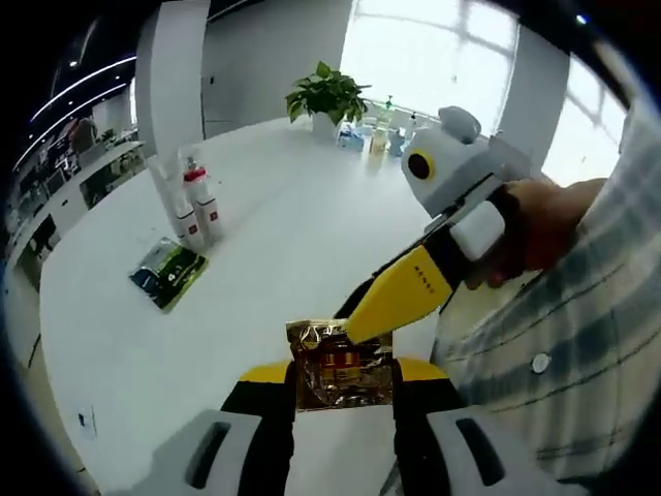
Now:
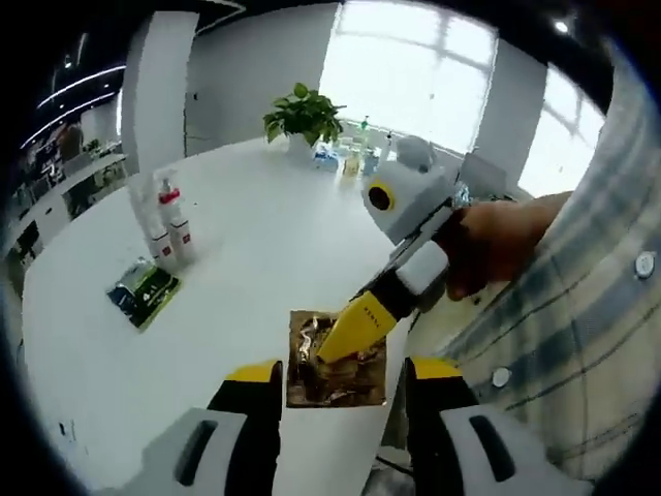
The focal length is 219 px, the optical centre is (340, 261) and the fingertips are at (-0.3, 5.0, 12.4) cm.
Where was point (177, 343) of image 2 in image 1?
[204, 323]
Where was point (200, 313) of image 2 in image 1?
[229, 291]
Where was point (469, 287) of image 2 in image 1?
[506, 273]
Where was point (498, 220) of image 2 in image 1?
[542, 196]
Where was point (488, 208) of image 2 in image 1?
[530, 183]
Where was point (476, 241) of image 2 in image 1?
[525, 214]
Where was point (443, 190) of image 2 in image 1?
[489, 161]
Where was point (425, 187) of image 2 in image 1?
[469, 157]
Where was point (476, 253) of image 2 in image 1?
[520, 232]
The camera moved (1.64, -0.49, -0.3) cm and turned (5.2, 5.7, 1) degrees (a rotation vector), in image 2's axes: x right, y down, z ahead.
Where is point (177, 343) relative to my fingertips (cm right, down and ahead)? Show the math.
Same point in image 1: (204, 323)
Lens distortion: too large to triangulate
Depth ≈ 22.0 cm
Right of the camera ≈ -22.1 cm
Down from the camera ≈ 11.1 cm
From the fingertips = (right, down, depth) − fingertips = (-22.1, 11.1, 22.0) − (-0.3, 5.0, 12.4) = (-21.8, 6.1, 9.6) cm
Is that point where the fingertips would close? no
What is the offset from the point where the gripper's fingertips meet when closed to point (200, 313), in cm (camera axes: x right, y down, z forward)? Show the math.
Same point in image 1: (229, 291)
Lens distortion: too large to triangulate
Depth ≈ 26.7 cm
Right of the camera ≈ -20.4 cm
Down from the camera ≈ 7.6 cm
From the fingertips = (right, down, depth) − fingertips = (-20.4, 7.6, 26.7) − (-0.3, 5.0, 12.4) = (-20.1, 2.6, 14.3) cm
Is that point where the fingertips would close? no
